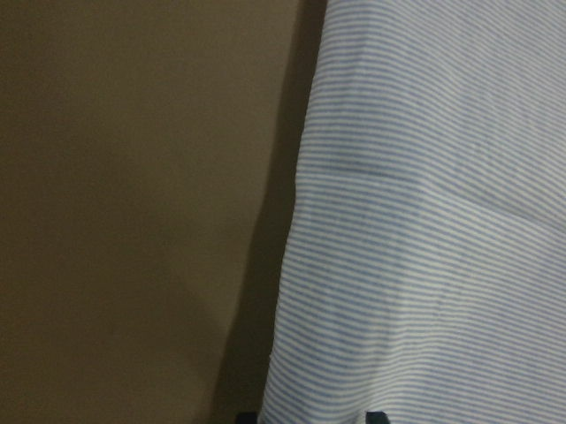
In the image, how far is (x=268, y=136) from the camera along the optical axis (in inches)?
6.52

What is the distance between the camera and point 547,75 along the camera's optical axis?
7.59 inches

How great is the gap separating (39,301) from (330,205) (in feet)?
0.365

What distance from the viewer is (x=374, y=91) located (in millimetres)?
157

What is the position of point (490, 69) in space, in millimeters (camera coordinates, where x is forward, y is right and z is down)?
(182, 92, -65)

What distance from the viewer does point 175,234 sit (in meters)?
0.158

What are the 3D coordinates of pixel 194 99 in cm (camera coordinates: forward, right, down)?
(15.8, -3.4, -4.4)

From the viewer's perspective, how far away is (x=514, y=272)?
0.185 meters

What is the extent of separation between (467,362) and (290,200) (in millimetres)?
107

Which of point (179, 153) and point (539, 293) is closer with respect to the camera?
point (179, 153)

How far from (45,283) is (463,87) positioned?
182mm

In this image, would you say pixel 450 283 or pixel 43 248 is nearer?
pixel 43 248

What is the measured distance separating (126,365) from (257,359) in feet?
0.165

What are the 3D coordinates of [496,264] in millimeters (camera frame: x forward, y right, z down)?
(181, 94, 22)

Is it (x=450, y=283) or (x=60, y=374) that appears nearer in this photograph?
(x=60, y=374)

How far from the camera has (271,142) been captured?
0.166 m

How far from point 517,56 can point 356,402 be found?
0.167 metres

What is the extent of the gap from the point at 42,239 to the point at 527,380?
0.703 feet

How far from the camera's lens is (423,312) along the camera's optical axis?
0.549ft

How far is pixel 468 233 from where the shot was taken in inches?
6.78

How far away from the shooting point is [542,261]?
0.188 m
